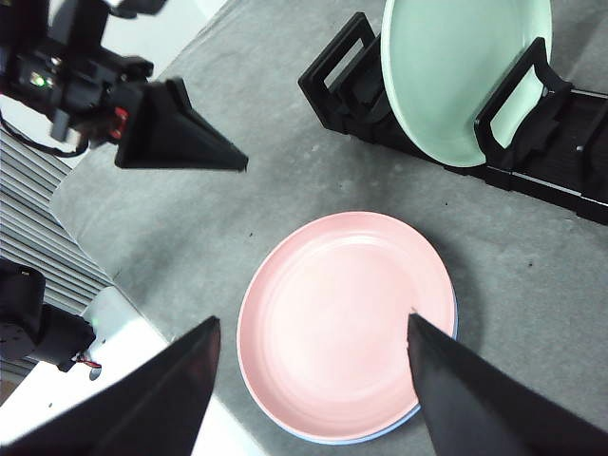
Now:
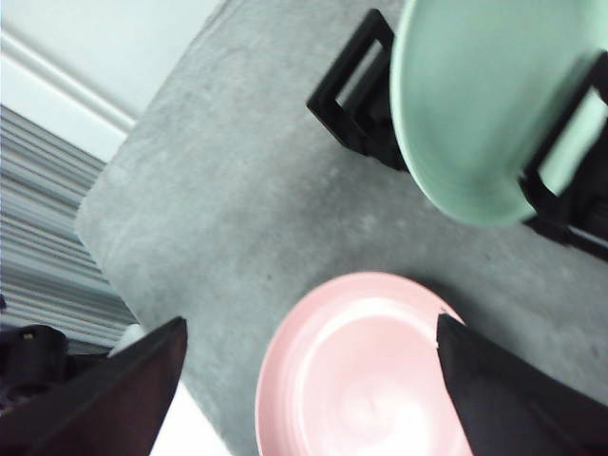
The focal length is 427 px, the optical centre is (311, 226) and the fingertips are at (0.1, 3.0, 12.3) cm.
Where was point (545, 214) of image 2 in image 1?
[494, 161]
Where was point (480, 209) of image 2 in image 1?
[446, 155]
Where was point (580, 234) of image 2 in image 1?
[521, 176]
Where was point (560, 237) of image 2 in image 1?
[504, 185]
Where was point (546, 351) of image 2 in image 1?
[493, 267]
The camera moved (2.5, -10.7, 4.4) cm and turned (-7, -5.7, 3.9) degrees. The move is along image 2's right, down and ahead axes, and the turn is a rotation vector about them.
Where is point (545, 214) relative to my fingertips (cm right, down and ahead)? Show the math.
Same point in image 1: (494, 161)
Lens distortion: small
Without the rotation = (494, 161) rotated by (7, 5.7, -3.9) degrees = (546, 87)
Disparity in y = 87 - 214 = -127 px
Pixels from centre = 87 - 226 = -139 px
Depth = (focal length * move down - pixels from centre * move ahead) / disparity = (427 * (-10.7) - (-139) * 4.4) / (-127) = (-4568.9 - (-611.6)) / (-127) = -3957.3 / (-127) = 31.2 cm
Right of the camera = (x - centre x) * depth / focal length = (545 - 311) * 31.2 / 427 = 17.1 cm
Down from the camera = (y - centre y) * depth / focal length = (214 - 226) * 31.2 / 427 = -0.9 cm
From the fingertips = (right, down, depth) - fingertips = (17.1, -0.9, 31.2) - (0.1, 3.0, 12.3) = (17.0, -3.9, 18.9) cm
Would closing now pinch that exact spot? no
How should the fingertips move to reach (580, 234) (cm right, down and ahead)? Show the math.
Same point in image 1: (521, 176)
Lens distortion: small
Without the rotation = (521, 176) rotated by (7, 5.7, -3.9) degrees = (577, 101)
Disparity in y = 101 - 234 = -133 px
Pixels from centre = 101 - 226 = -125 px
Depth = (focal length * move down - pixels from centre * move ahead) / disparity = (427 * (-10.7) - (-125) * 4.4) / (-133) = (-4568.9 - (-550)) / (-133) = -4018.9 / (-133) = 30.2 cm
Right of the camera = (x - centre x) * depth / focal length = (580 - 311) * 30.2 / 427 = 19.0 cm
Down from the camera = (y - centre y) * depth / focal length = (234 - 226) * 30.2 / 427 = 0.6 cm
From the fingertips = (right, down, depth) - fingertips = (19.0, 0.6, 30.2) - (0.1, 3.0, 12.3) = (18.9, -2.4, 17.9) cm
Would closing now pinch that exact spot? no
